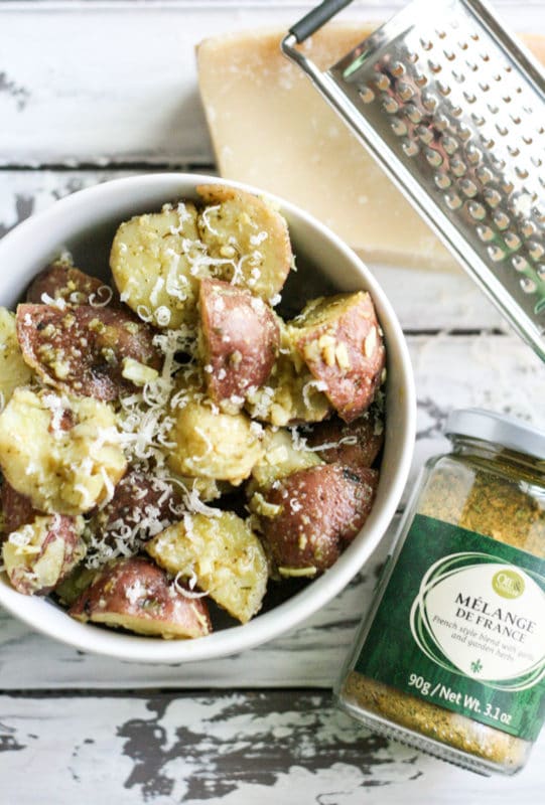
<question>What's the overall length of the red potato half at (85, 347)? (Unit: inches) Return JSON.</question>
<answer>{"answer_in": 2}</answer>
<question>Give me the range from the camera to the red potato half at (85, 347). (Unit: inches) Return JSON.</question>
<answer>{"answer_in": 19}</answer>
